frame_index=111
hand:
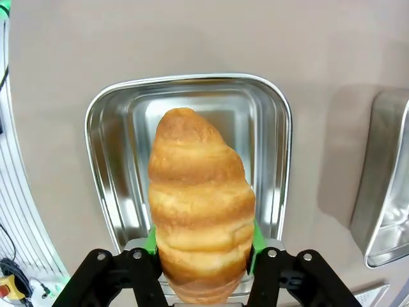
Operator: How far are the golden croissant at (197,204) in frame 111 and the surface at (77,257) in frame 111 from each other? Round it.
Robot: Approx. 25 centimeters.
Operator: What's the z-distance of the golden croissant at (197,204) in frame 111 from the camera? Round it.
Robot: Approx. 10 centimeters.
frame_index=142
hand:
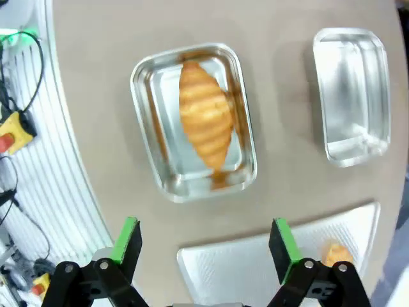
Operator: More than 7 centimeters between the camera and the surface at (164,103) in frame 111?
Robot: Yes.
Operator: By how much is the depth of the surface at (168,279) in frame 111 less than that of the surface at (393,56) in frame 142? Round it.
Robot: 17 centimeters.
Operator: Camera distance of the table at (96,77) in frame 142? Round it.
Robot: Approx. 30 centimeters.
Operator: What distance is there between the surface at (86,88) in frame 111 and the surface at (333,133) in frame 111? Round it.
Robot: Approx. 22 centimeters.
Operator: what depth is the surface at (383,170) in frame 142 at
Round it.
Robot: Approx. 35 centimeters.
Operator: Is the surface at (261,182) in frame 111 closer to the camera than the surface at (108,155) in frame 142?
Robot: Yes.
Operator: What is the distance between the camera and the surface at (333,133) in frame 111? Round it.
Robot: Approx. 19 centimeters.
